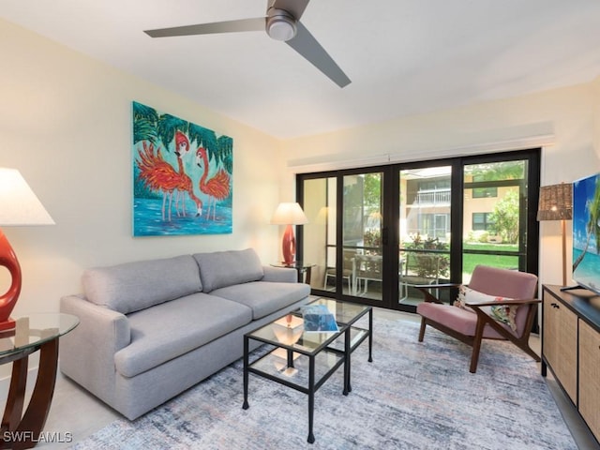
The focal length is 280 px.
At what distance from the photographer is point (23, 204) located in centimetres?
148

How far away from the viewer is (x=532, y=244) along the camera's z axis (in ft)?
9.55

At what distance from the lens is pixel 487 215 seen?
10.3ft

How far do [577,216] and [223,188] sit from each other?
3.29 meters

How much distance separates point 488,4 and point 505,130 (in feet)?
5.46

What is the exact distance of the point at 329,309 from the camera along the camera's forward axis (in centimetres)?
242

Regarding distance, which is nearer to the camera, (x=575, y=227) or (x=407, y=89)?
(x=575, y=227)

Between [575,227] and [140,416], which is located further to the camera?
[575,227]

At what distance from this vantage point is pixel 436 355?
2461 millimetres

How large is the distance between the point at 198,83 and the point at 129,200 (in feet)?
4.21

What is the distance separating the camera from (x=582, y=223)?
1924 millimetres

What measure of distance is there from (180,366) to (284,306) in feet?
3.91

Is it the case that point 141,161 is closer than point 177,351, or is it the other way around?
point 177,351

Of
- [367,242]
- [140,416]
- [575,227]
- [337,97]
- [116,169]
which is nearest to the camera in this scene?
[140,416]

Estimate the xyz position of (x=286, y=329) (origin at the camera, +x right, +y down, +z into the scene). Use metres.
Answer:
(-0.10, 0.76, 2.04)

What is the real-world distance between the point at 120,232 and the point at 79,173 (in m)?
0.58

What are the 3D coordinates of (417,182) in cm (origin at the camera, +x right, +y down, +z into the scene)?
(149, -54, 356)

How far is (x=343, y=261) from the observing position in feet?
13.7

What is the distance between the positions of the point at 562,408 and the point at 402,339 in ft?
3.92

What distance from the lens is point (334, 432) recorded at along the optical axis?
158 cm

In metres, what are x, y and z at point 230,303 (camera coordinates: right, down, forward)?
(-0.61, 0.68, 2.45)

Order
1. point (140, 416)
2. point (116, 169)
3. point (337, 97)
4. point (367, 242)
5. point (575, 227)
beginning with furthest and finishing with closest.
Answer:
point (367, 242)
point (337, 97)
point (116, 169)
point (575, 227)
point (140, 416)

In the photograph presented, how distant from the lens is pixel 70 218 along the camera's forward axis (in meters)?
2.21
